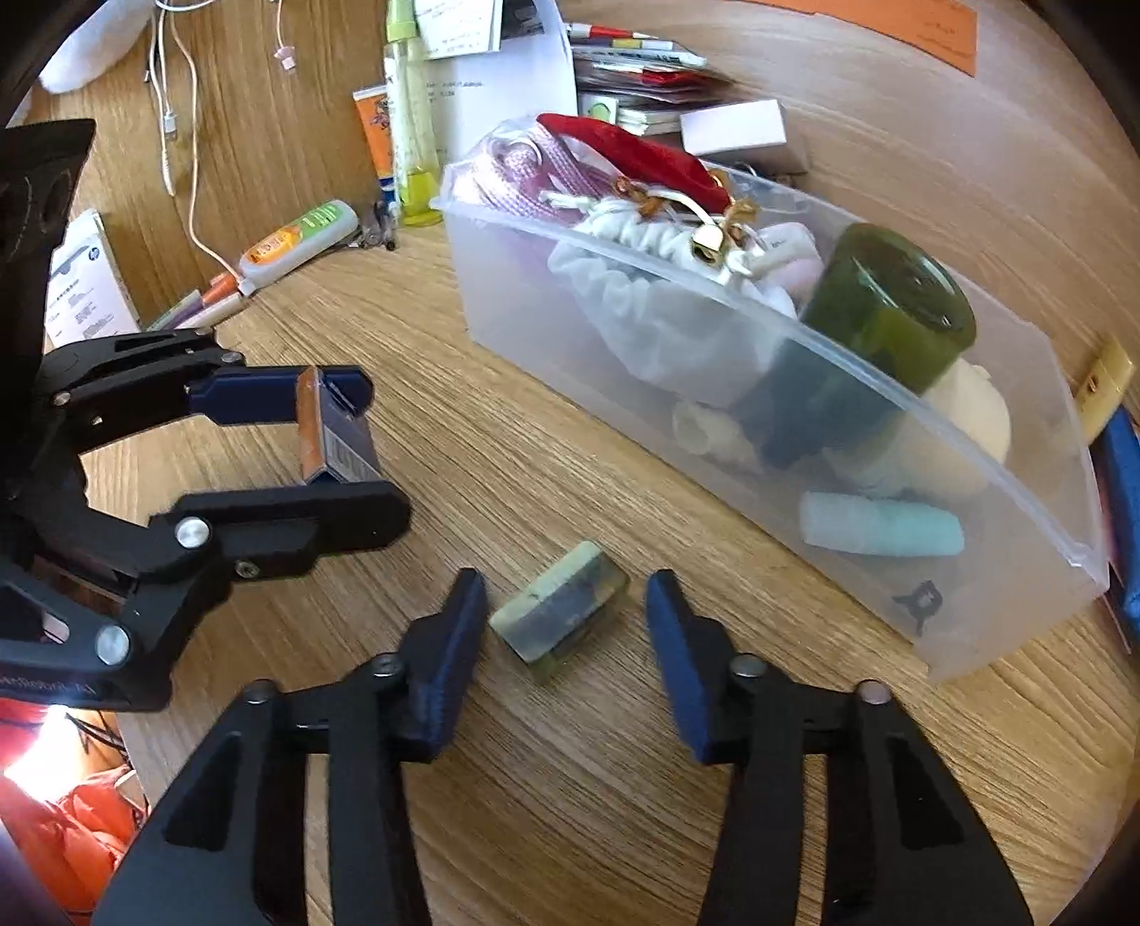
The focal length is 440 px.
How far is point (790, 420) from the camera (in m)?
0.102
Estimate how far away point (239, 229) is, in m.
0.264
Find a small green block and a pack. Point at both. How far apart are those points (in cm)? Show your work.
Small green block: at (563, 618), depth: about 10.0 cm
Pack: at (340, 442), depth: about 9.6 cm
Offset in the image plane: about 6.8 cm
Depth offset = 10.0 - 9.6 = 0.4 cm
Total distance = sqrt(offset in the image plane^2 + depth offset^2) = sqrt(6.8^2 + 0.4^2) = 6.8 cm
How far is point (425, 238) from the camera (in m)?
0.299
